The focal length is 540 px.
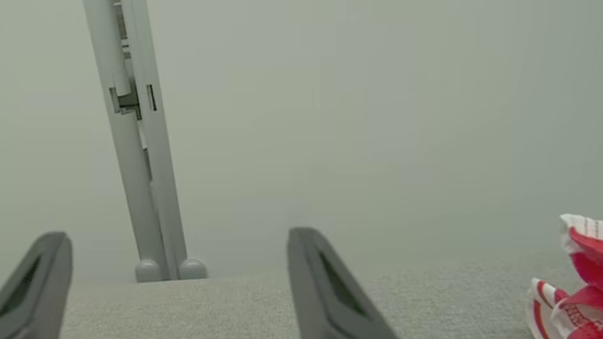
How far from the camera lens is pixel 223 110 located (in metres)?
0.717

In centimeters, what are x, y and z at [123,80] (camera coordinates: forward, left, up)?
(70.3, 23.6, 12.2)

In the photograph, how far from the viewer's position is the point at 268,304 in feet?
1.406

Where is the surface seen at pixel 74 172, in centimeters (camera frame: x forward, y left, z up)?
(73.5, 32.3, -0.2)

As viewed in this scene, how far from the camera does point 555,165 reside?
77.6 centimetres

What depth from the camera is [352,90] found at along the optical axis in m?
0.724

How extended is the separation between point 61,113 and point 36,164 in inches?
3.51

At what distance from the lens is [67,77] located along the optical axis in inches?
27.33

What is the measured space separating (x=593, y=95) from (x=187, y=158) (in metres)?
0.499

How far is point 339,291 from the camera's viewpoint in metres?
0.099

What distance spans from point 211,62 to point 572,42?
1.386ft

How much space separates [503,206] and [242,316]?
1.601 feet

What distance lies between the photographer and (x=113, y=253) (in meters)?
0.778

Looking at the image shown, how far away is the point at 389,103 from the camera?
2.403ft

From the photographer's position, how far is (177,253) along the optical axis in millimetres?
778

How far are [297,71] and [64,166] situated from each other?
1.151 ft

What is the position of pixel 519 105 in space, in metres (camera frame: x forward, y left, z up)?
(0.748, -0.257, 0.076)

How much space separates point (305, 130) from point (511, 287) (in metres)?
0.355
